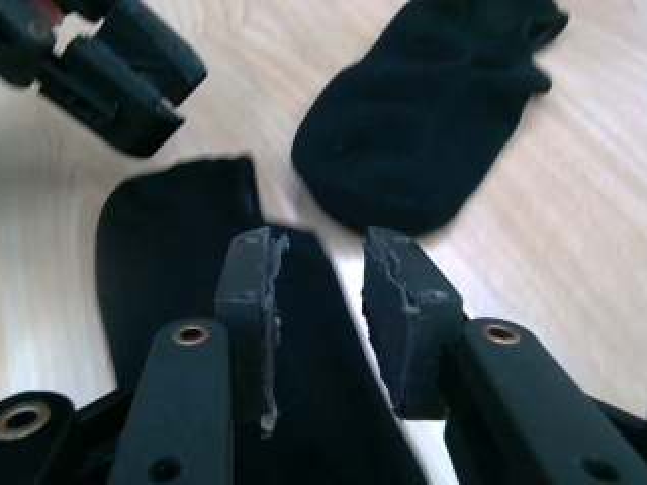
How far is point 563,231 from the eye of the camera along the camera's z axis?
0.559 ft

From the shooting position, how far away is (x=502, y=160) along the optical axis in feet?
0.62

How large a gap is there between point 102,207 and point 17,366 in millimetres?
76

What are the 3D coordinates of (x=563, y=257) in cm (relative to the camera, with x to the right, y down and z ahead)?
(8.5, 0.5, 16.5)

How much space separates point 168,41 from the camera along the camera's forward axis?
15.9cm

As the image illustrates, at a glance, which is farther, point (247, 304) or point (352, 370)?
point (352, 370)

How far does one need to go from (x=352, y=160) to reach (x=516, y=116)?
7.5 centimetres

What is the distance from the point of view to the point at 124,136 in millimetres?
141

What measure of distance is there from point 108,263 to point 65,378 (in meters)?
0.05

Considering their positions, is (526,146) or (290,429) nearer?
(290,429)

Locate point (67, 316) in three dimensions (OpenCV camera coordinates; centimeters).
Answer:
(-10.3, 3.0, 16.8)

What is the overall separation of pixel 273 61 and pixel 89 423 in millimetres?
217

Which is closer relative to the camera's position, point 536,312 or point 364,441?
point 364,441

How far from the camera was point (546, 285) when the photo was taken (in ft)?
0.53

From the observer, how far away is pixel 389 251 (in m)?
0.09

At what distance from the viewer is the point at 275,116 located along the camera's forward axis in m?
0.21

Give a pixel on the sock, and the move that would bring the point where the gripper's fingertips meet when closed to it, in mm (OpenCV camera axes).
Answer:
[160,273], offset (-63, 6, 57)

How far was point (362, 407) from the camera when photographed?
139 millimetres
